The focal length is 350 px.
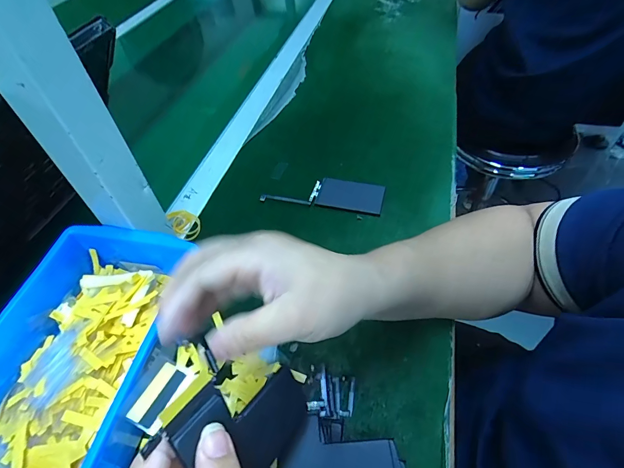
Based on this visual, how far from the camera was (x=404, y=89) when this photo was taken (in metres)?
0.569

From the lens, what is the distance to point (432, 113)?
0.528m

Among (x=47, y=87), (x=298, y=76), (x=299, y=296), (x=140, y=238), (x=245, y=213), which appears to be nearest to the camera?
(x=299, y=296)

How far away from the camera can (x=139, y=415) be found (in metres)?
0.173

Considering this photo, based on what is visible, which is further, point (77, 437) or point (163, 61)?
point (163, 61)

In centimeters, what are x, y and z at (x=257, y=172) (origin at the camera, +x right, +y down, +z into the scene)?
(-7.4, -8.4, 47.1)

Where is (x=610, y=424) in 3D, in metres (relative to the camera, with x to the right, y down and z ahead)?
(0.162, 0.104, 0.189)

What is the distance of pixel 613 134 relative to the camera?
1720mm

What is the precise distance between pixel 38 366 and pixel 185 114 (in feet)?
6.102

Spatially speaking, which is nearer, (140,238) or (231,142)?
(140,238)

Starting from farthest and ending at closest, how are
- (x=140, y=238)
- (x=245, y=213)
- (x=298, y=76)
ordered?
1. (x=298, y=76)
2. (x=245, y=213)
3. (x=140, y=238)

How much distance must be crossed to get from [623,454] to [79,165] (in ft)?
1.277

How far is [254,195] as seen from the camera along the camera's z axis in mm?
446

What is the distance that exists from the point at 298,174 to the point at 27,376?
346 mm

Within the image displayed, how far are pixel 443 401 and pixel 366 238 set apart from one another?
18.0 cm

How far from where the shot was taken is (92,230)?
32.4 cm

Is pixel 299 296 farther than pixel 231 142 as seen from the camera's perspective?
No

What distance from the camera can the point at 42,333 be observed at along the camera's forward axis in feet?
1.019

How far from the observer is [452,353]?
0.301 m

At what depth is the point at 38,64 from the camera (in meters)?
0.214

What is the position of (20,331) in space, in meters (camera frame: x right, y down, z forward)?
(-0.249, 0.084, 0.297)

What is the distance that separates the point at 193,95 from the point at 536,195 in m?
1.733

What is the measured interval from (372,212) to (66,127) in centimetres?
29.9
